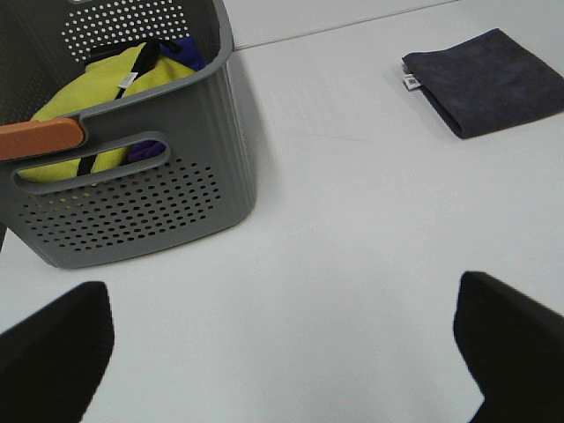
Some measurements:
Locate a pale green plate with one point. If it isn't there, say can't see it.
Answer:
can't see it
